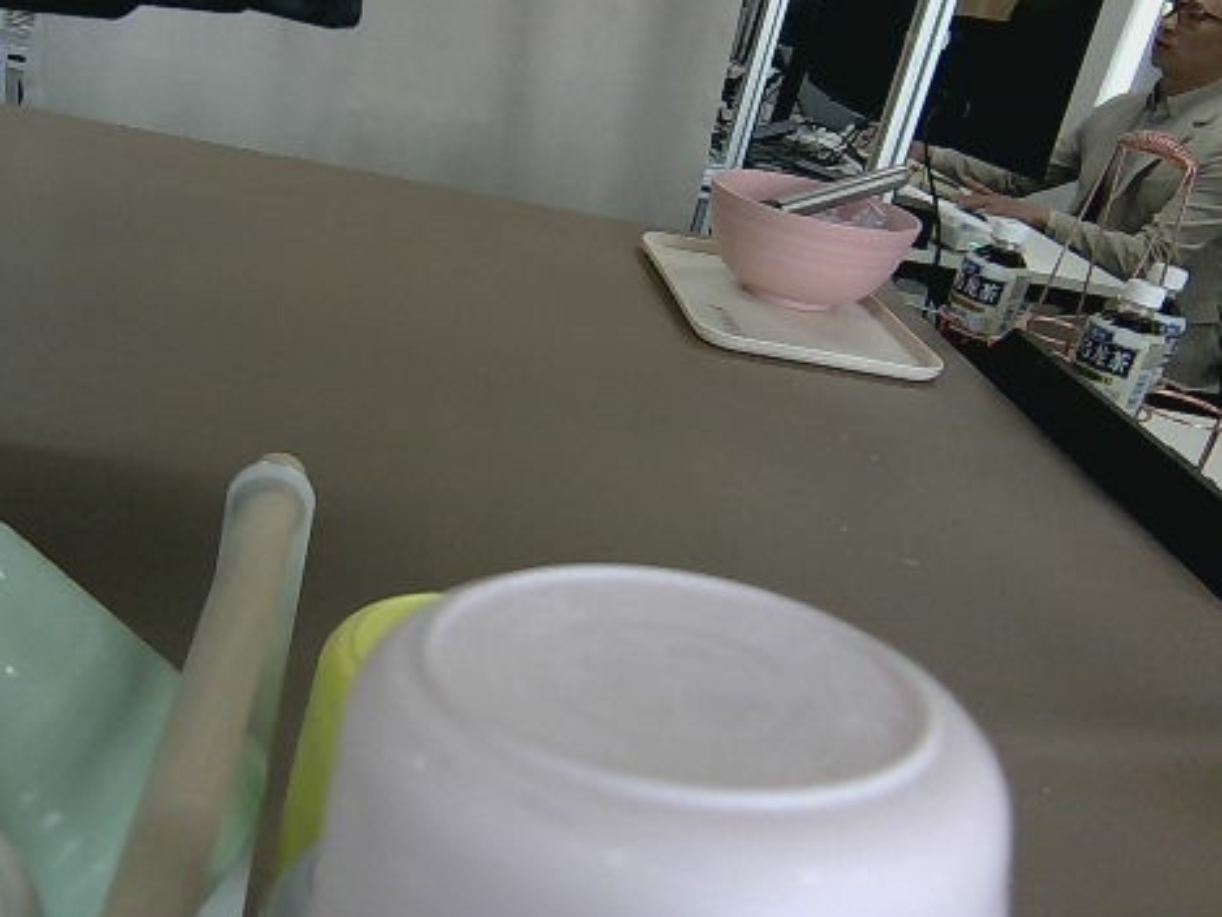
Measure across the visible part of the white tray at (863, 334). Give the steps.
True size ≈ 26.3 cm
Edge pixels: (663, 275), (938, 372)
Size in pixels = √((938 − 663)² + (372 − 275)²) = 292 px
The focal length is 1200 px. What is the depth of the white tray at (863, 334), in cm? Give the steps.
Depth = focal length × true size ÷ size in pixels = 1200 × 26.3 ÷ 292 = 108.1 cm
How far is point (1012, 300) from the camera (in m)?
1.139
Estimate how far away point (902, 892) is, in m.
0.078
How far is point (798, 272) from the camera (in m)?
1.089
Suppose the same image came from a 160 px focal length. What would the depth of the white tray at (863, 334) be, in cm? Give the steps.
Depth = focal length × true size ÷ size in pixels = 160 × 26.3 ÷ 292 = 14.4 cm
